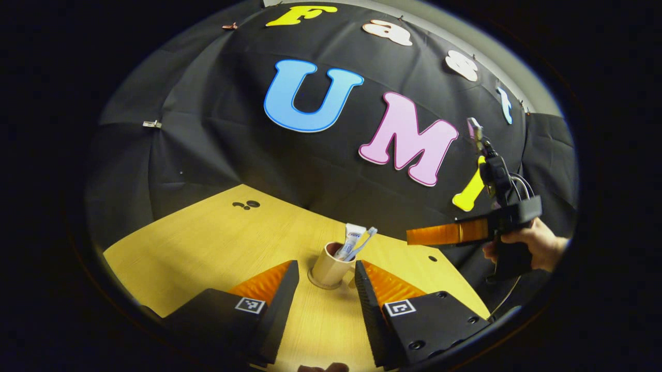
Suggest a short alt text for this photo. Fisheye view of a gripper reaching toward items on a wooden table in front of a black cloth with colourful letters.
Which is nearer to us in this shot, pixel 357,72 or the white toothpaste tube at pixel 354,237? white toothpaste tube at pixel 354,237
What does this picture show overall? A wide-angle camera looks past two gripper jaws at a table, with a hand holding another gripper device on the right and large colourful letters on a dark backdrop.
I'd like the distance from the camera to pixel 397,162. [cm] 58
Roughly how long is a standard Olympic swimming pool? A standard Olympic swimming pool is 50 metres long.
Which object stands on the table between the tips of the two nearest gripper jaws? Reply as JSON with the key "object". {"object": "cup"}
